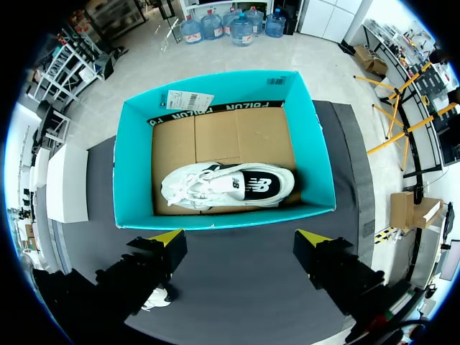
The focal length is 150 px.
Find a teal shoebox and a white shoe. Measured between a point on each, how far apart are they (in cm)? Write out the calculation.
Teal shoebox: pixel (243, 89), depth ~ 30.5 cm
White shoe: pixel (200, 186), depth ~ 28.8 cm
Offset across the image ~ 23.5 cm
Depth offset = 30.5 - 28.8 = 1.7 cm
Distance = sqrt(offset across the image**2 + depth offset**2) = sqrt(23.5**2 + 1.7**2) = 23.6 cm
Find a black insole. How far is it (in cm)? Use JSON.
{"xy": [262, 185], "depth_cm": 31.9}
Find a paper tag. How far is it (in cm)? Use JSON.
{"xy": [180, 100], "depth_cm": 30.5}
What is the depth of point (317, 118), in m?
0.230
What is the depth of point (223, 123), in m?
0.390
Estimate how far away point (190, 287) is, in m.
0.334
